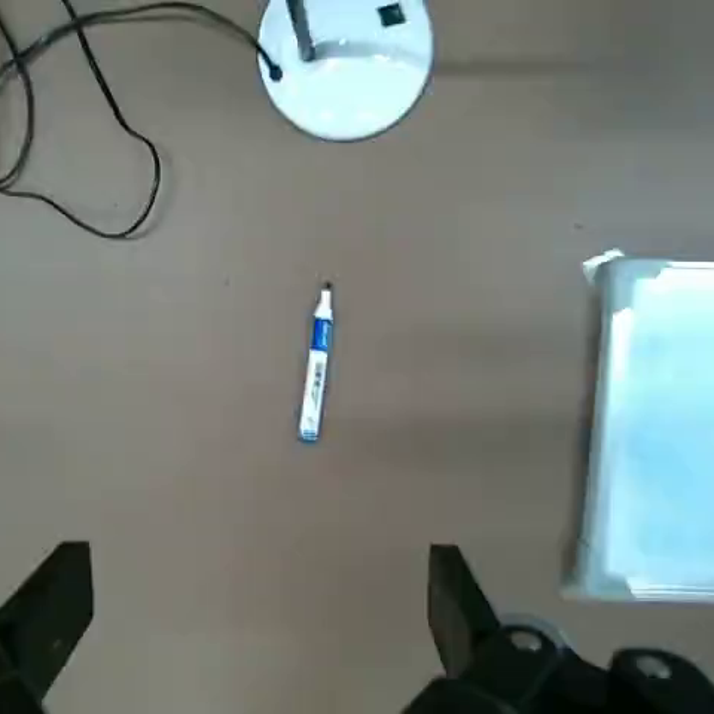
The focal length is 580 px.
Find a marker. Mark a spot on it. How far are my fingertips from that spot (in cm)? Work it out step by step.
Where the fingertips would meet: pixel (263, 552), depth ≈ 15.6 cm
Marker: pixel (316, 375), depth ≈ 49.2 cm
Ahead = object depth - fingertip depth = 49.2 - 15.6 = 33.6 cm
Right of the fingertips ≈ 2.7 cm
Down from the fingertips ≈ -4.2 cm
Total distance = sqrt(ahead^2 + right^2 + down^2) = sqrt(33.6^2 + 2.7^2 + (-4.2)^2) = 34.0 cm
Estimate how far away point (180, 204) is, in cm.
48.4
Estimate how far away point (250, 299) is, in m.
0.493
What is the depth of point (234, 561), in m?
0.521
